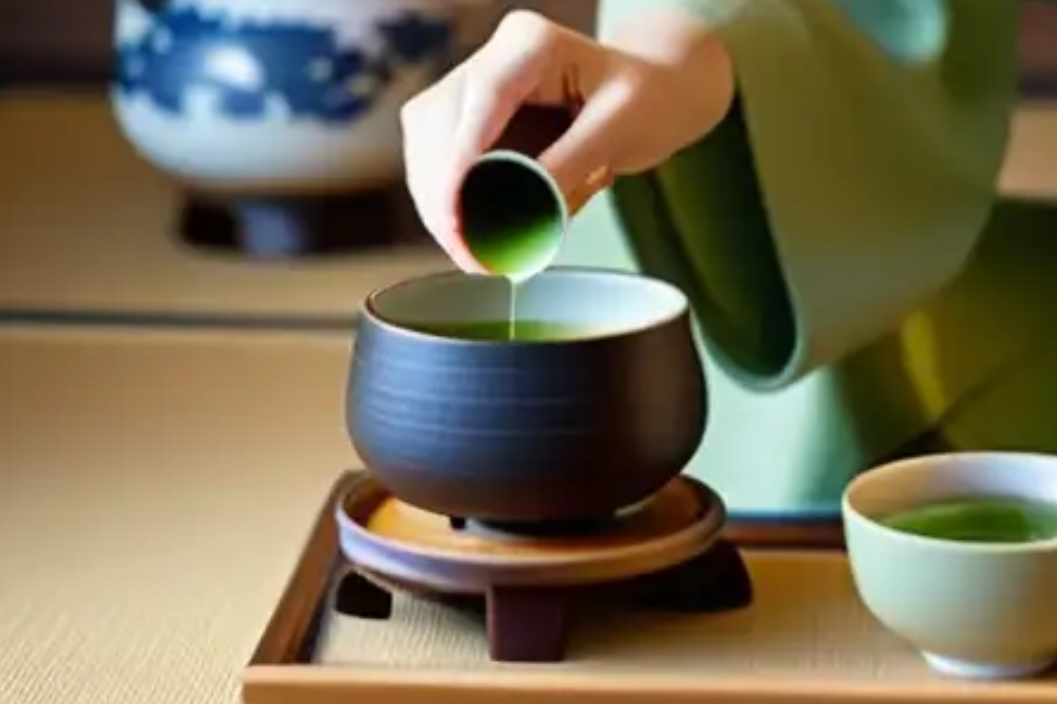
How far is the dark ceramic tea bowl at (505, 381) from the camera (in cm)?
186.8
